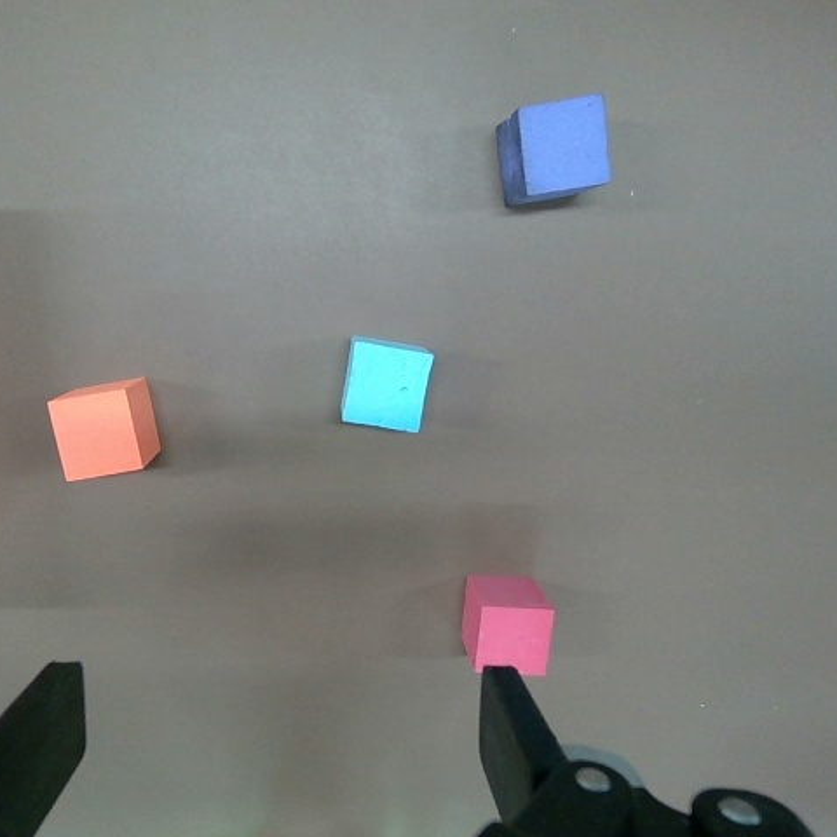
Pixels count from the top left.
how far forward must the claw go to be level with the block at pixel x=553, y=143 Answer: roughly 12.4 in
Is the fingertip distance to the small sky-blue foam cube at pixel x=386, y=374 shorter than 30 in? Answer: yes
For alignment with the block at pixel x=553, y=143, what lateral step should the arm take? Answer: right: 6.4 in
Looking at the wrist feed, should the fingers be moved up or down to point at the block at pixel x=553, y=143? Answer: up
